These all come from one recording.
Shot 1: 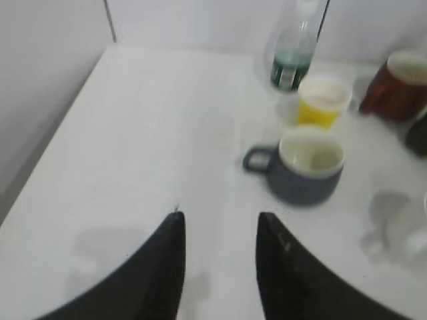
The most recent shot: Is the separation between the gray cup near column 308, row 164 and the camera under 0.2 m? No.
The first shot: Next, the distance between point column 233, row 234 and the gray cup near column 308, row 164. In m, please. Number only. 0.138
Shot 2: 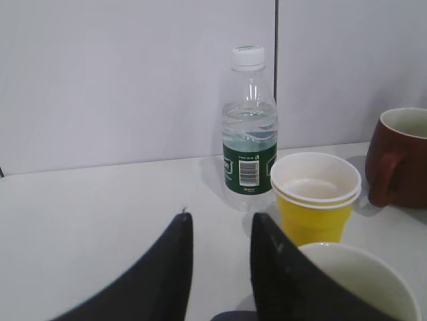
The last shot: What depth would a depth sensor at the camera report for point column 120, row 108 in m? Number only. 0.434
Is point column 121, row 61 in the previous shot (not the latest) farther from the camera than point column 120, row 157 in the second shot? Yes.
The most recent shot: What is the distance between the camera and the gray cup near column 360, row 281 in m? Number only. 0.201
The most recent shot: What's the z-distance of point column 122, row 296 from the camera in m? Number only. 0.068
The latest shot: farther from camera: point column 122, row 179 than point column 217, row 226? Yes.
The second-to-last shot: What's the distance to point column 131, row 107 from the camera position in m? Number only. 0.541
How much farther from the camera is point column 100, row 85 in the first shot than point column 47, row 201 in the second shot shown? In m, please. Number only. 0.169
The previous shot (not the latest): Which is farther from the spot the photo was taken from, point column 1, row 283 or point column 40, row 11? point column 40, row 11
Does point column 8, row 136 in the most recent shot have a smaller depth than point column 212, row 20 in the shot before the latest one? Yes.
